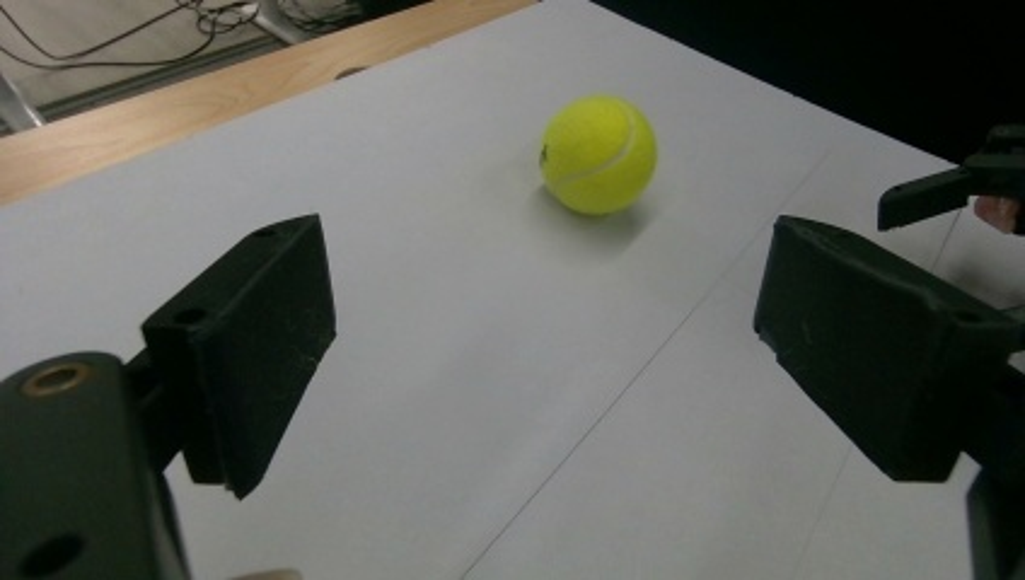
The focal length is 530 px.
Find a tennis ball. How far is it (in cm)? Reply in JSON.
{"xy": [600, 148], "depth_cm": 27.4}
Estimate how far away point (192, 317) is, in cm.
6.9
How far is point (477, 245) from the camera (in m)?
0.294
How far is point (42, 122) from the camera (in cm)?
132.7
